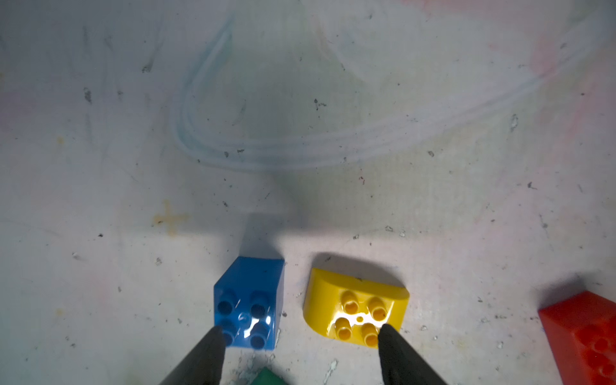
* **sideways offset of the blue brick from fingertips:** Left by 2.7 centimetres.
